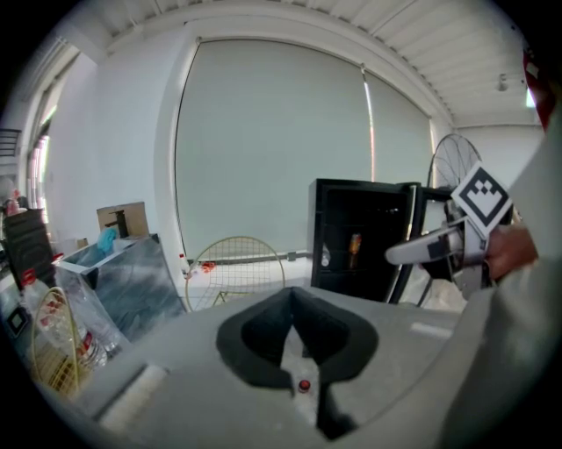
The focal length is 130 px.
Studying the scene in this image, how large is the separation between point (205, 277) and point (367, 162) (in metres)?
1.78

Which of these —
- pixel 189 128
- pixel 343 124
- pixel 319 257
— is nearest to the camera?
pixel 319 257

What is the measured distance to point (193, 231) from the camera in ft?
3.02

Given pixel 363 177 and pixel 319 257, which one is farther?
pixel 363 177

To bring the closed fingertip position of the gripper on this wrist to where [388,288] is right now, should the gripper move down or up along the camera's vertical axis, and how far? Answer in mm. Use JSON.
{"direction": "down", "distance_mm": 239}

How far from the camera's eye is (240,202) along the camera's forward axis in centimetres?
95.9

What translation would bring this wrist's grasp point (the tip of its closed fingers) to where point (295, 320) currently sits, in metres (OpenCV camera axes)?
(-0.001, 0.031, -0.011)

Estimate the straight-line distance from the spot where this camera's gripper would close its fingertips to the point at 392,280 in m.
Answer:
0.58

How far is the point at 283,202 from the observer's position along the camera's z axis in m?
1.04

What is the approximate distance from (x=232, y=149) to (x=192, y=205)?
51.2 centimetres

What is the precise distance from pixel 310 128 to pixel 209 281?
1.46 meters

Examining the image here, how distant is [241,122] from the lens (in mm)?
809

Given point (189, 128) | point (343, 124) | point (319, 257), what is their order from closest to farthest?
point (319, 257) < point (189, 128) < point (343, 124)

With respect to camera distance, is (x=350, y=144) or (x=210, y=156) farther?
(x=350, y=144)

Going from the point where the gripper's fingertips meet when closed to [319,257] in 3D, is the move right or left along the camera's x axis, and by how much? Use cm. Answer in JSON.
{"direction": "right", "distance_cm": 10.5}

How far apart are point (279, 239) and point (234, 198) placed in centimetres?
49.4

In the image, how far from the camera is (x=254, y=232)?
1050 millimetres

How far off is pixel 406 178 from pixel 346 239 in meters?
1.42

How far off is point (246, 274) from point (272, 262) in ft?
0.87

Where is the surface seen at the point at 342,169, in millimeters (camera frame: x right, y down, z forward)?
(490, -465, 1075)

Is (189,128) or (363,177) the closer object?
(189,128)

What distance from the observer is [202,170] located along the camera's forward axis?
83.3 centimetres

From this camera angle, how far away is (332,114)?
3.043ft

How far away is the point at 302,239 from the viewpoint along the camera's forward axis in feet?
3.82

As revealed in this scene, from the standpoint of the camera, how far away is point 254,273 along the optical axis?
1.06 m

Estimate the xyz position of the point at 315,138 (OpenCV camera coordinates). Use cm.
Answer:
(23.0, -67.6, 95.8)

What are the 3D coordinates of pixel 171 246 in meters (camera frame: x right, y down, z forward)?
(-0.831, 0.178, 0.769)
